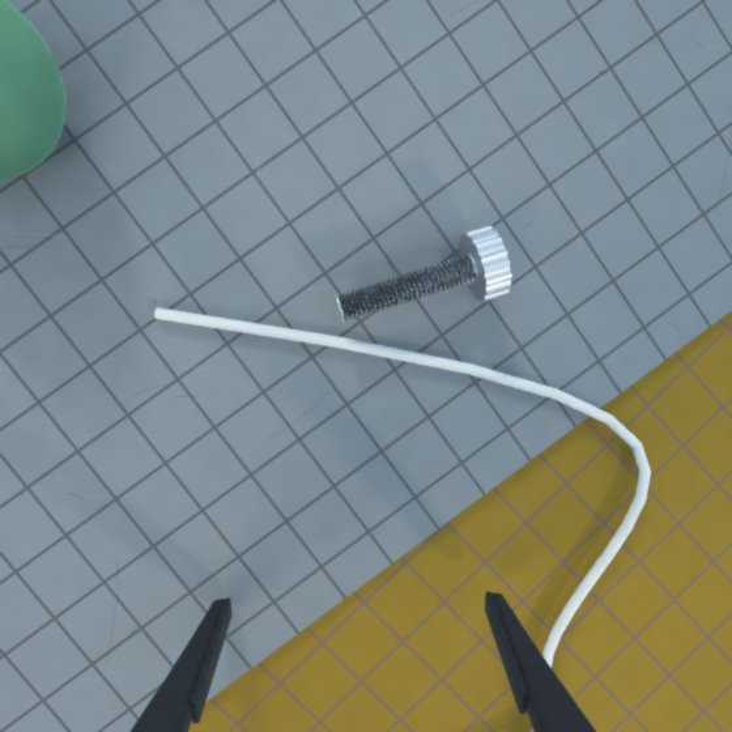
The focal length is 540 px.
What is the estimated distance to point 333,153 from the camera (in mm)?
148

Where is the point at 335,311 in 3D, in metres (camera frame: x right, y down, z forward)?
(-0.009, -0.015, 0.151)

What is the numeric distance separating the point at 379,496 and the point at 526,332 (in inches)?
2.49

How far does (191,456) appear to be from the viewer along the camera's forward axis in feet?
0.491

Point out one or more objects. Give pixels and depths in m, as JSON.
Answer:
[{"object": "bolt", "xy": [472, 267], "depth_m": 0.139}]

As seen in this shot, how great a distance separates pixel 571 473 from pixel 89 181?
0.160m

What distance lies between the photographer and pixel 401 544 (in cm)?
15.6

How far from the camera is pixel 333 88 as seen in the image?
147mm

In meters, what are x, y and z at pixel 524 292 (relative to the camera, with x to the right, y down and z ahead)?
(0.046, -0.021, 0.155)

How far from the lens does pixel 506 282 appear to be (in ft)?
0.452

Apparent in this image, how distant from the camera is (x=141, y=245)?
14.6 centimetres

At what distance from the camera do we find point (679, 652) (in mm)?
167

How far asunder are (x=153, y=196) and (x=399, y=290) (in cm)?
7.1

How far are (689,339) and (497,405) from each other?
0.061 metres

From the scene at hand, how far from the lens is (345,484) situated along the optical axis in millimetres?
153
